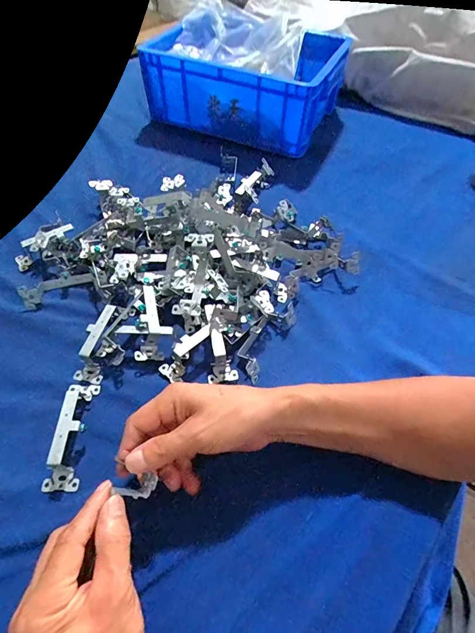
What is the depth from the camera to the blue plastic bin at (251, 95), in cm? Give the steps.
Edges: (137, 51), (337, 95)
Actual span across the view ≈ 39.4 cm
Apparent span = √((337 − 137)² + (95 − 51)²) = 205 px
Focal length ≈ 340 px
Distance from the camera = focal length × actual span ÷ apparent span = 340 × 39.4 ÷ 205 = 65.3 cm
